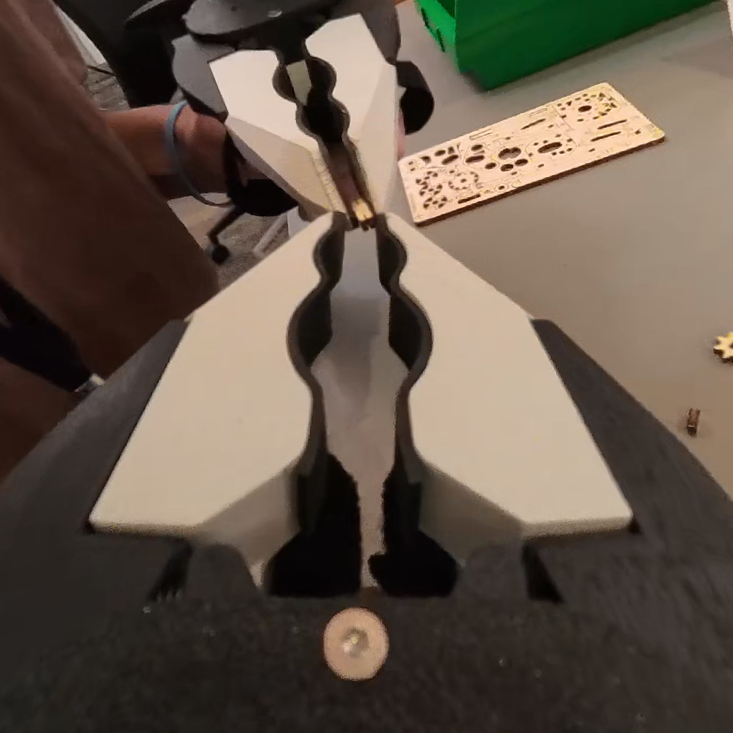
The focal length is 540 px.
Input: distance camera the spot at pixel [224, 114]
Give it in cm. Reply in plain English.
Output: Looks like 17.3 cm.
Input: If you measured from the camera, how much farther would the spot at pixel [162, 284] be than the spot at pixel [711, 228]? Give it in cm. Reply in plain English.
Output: Close to 4.9 cm.
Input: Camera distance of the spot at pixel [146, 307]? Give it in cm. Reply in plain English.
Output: Roughly 31.1 cm from the viewpoint.
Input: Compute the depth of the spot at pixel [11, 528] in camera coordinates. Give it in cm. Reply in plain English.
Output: The spot at pixel [11, 528] sits about 6.7 cm away.
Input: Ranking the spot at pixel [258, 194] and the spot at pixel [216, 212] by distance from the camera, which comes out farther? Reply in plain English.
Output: The spot at pixel [216, 212] is further.
